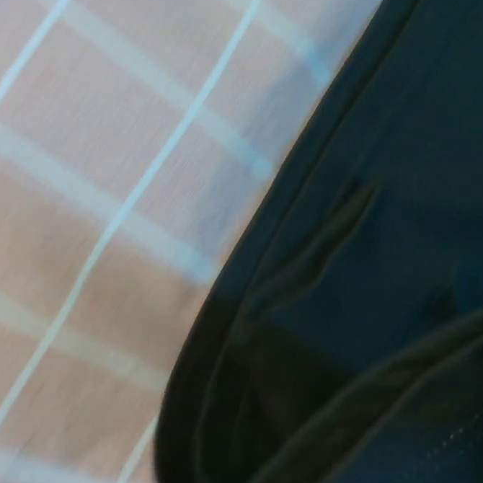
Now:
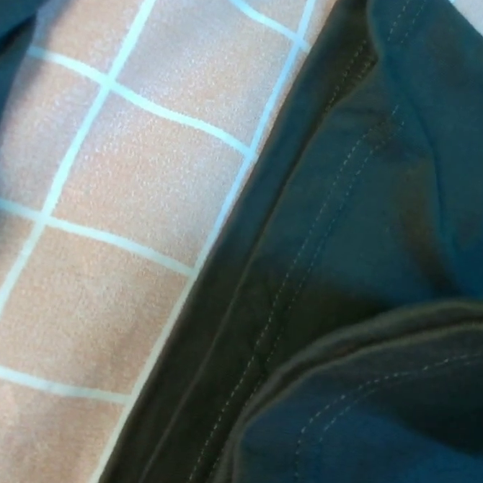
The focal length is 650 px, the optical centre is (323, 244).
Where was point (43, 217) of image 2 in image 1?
out of view
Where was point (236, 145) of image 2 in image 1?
out of view
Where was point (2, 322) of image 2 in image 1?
[264, 0]
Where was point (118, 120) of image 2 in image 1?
out of view
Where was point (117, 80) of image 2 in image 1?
out of view
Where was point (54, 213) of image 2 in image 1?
out of view
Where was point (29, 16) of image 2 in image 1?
out of view
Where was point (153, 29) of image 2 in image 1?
out of view
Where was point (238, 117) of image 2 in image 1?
out of view
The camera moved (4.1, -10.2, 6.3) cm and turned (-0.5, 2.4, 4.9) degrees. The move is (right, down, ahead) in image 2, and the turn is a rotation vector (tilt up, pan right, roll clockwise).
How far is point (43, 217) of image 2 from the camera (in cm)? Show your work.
In image 1: out of view, so can't triangulate
Depth: about 16.0 cm
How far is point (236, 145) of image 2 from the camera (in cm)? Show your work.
In image 1: out of view, so can't triangulate
Depth: about 18.5 cm
